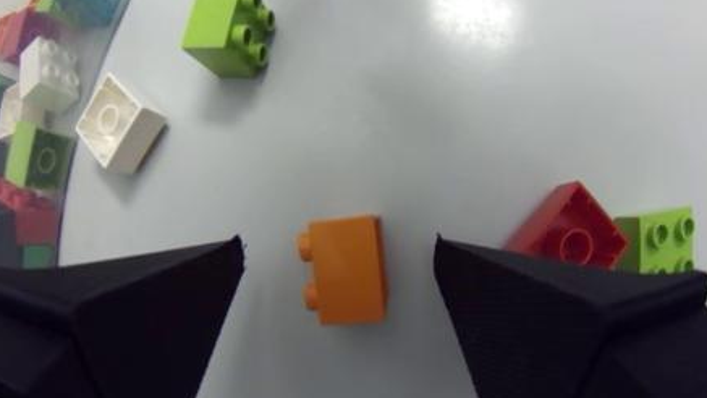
(1) 1 cm wide hole, the small orange duplo brick pass or not
Solution: No
(2) How far is the small orange duplo brick from me, looking through this camera, in cm? Number only.
Solution: 9.9
